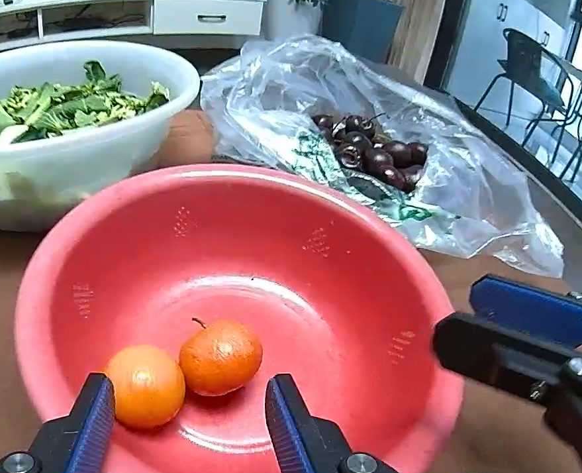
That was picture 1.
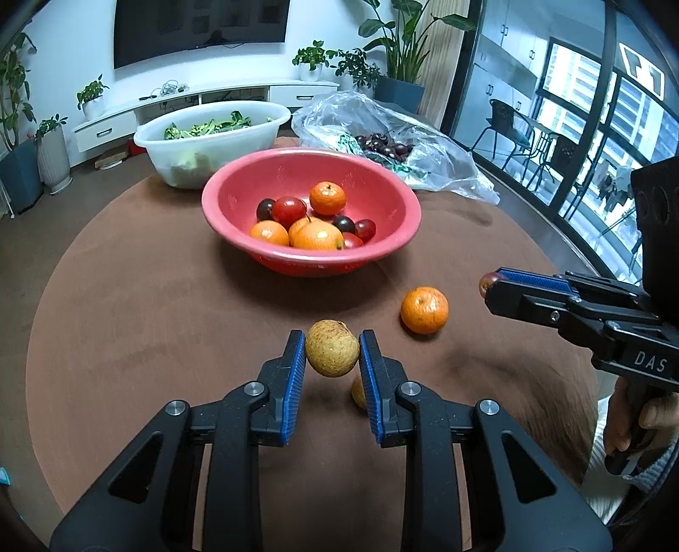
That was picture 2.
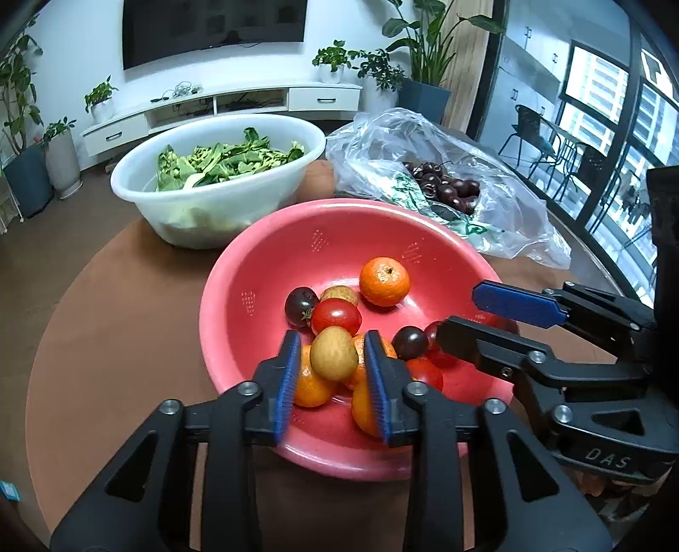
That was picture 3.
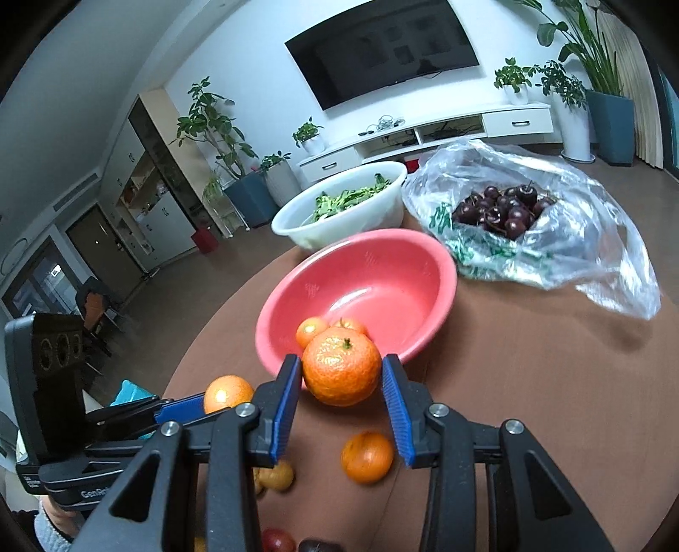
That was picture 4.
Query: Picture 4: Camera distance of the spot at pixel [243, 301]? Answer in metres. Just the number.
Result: 0.435
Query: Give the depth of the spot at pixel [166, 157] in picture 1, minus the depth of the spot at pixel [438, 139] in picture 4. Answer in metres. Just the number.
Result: -1.291
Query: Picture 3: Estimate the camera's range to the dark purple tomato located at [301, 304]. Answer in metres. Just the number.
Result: 0.177
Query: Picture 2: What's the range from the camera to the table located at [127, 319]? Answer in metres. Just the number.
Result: 0.171
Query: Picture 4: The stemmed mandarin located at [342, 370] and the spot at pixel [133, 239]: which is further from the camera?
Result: spot at pixel [133, 239]
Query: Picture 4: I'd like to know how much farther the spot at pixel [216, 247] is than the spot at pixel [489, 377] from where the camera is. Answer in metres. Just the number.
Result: 2.761
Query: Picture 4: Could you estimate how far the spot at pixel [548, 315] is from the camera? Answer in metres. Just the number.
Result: 0.171
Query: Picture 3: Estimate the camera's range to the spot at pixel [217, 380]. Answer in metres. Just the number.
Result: 0.106
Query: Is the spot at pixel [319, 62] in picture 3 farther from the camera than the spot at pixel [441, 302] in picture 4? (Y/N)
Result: Y
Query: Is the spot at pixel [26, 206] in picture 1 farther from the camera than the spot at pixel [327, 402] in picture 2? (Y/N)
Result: Y
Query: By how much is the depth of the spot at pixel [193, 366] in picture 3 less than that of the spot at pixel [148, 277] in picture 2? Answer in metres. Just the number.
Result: 0.043
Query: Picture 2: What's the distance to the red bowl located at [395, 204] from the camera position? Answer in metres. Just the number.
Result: 0.250
